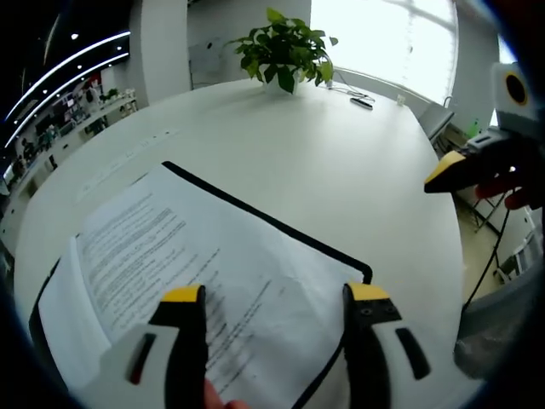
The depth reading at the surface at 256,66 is 47.6 cm.
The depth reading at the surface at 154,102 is 177.7 cm.
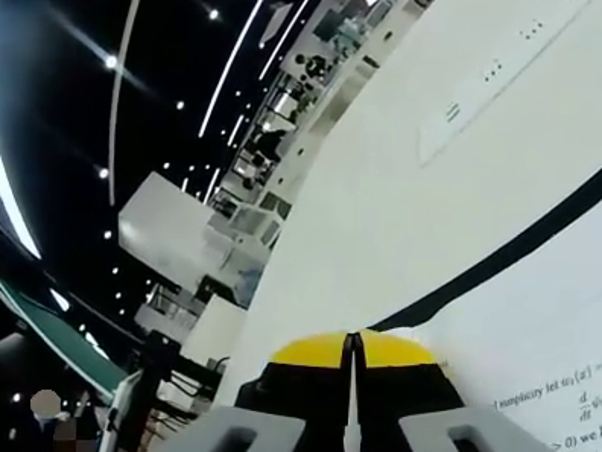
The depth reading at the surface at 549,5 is 11.4 cm.
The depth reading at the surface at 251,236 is 338.9 cm.
